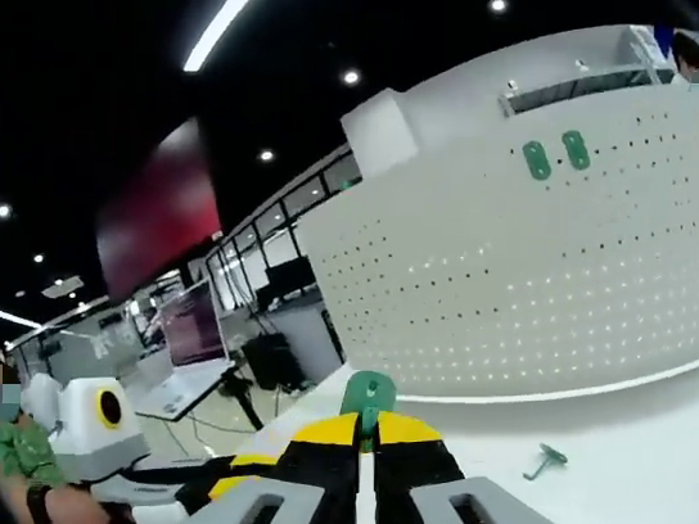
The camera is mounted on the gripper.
the green hook assembly at pixel (368,396) or the spare green hook at pixel (545,460) in front: green hook assembly
the point at (545,329) compared to the point at (271,270), nearer: point at (545,329)
the spare green hook at pixel (545,460) distance from the green hook assembly at pixel (368,396) (cm): 26
depth to the point at (346,139) (cm): 367
